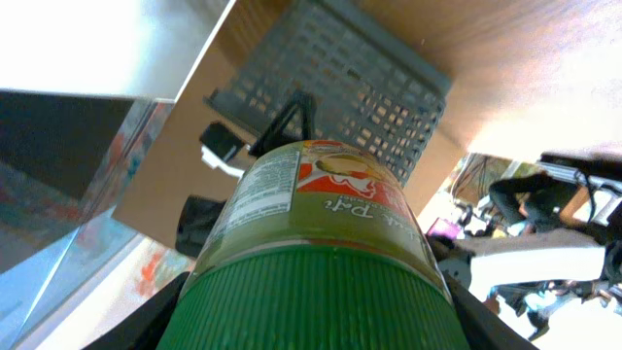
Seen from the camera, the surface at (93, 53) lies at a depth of 0.451 meters.
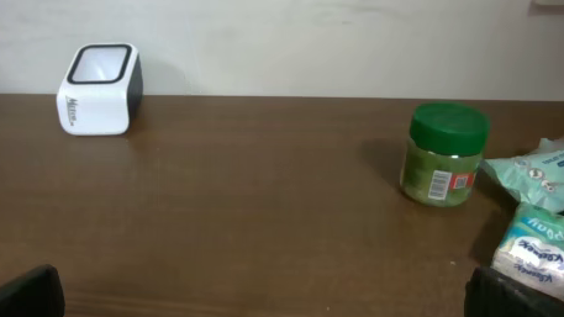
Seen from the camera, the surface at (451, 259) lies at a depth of 0.343 meters.
